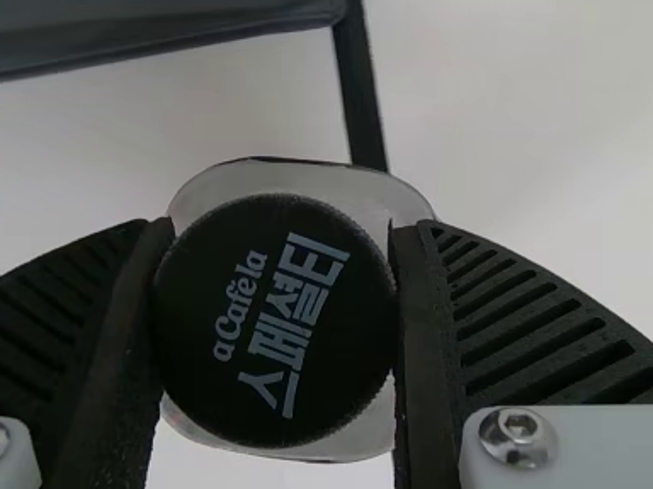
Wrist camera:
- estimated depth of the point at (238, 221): 96 mm
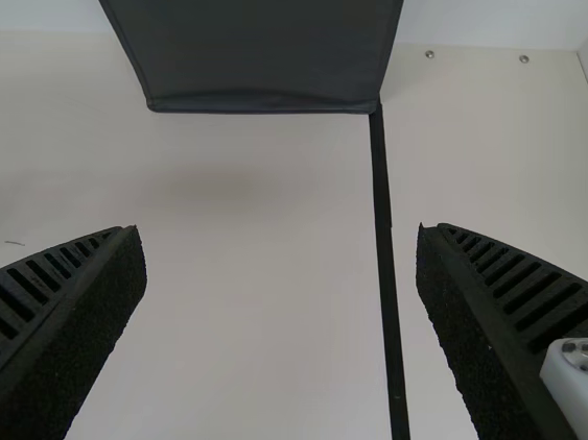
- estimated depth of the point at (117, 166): 498 mm
